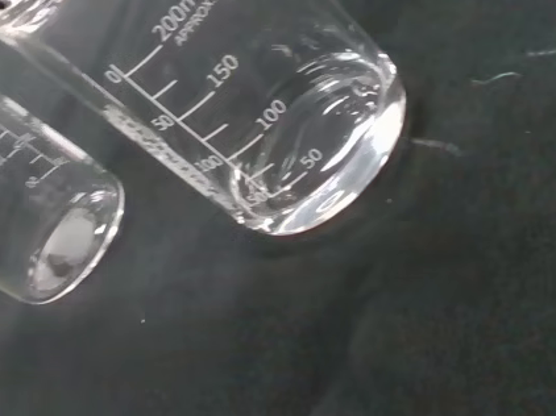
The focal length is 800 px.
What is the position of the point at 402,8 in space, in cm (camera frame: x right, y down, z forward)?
(3.8, -6.1, 25.0)

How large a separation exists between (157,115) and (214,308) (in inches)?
2.59

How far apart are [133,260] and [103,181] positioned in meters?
0.047

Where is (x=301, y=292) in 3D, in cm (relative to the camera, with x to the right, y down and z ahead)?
(0.6, 2.2, 20.9)

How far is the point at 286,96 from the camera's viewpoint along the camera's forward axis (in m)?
0.197

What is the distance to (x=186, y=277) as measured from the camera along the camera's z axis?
25.1 cm

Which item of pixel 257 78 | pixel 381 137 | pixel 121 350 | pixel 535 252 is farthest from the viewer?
pixel 121 350

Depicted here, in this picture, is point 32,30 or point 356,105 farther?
point 356,105

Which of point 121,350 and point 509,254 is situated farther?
point 121,350

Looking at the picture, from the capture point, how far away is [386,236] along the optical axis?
198 millimetres

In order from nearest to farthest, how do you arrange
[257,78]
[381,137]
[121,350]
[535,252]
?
[535,252], [257,78], [381,137], [121,350]

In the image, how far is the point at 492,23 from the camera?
216 millimetres

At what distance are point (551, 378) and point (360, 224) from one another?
0.070 meters

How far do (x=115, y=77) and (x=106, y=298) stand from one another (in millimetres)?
116

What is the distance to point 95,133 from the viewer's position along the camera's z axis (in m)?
0.376

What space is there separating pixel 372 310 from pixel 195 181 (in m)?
0.061

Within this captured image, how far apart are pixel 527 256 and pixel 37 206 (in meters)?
0.192

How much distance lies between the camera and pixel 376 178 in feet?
0.700

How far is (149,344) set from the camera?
0.244m

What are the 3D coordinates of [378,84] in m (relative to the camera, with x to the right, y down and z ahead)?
(0.026, -0.033, 0.214)

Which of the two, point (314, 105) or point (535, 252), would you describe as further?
point (314, 105)

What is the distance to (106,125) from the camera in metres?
0.372

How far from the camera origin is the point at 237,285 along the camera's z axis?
0.230 meters
